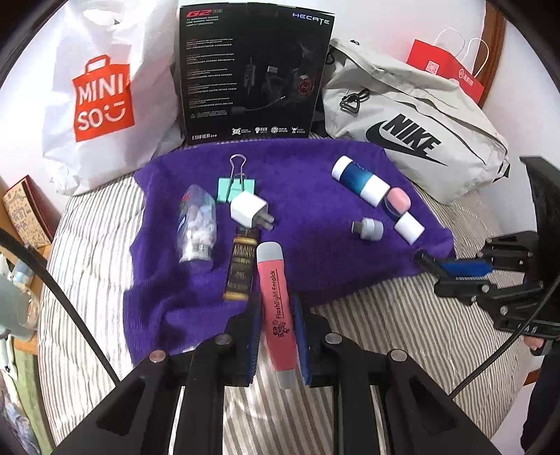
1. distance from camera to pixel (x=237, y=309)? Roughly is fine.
14 centimetres
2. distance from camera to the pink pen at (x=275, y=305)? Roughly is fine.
12 centimetres
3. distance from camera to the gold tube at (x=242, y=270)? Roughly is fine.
18 centimetres
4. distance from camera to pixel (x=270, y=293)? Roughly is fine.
12 centimetres
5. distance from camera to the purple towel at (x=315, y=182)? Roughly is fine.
27 centimetres
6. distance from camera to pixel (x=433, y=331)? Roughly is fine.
18 centimetres
